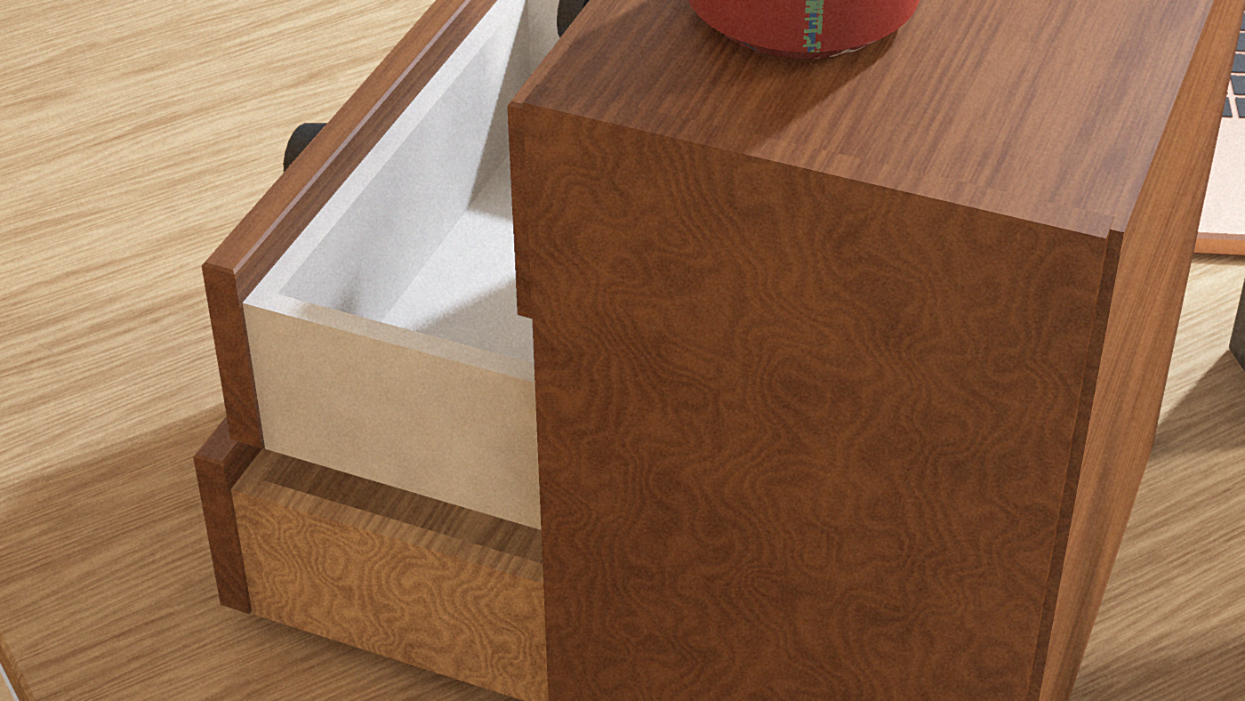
Let me know the depth of point (x=395, y=193). Use cm. Answer in JSON.
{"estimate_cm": 77}

Let me know the depth of point (x=396, y=598). Use cm. Answer in JSON.
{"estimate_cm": 76}

Let me know the depth of point (x=1102, y=499). Use cm. Answer in JSON.
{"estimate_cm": 69}

Let me know the depth of point (x=489, y=559). Use cm. Answer in JSON.
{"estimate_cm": 74}

Let me know the depth of point (x=632, y=696). Use cm. Answer in JSON.
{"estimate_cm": 72}

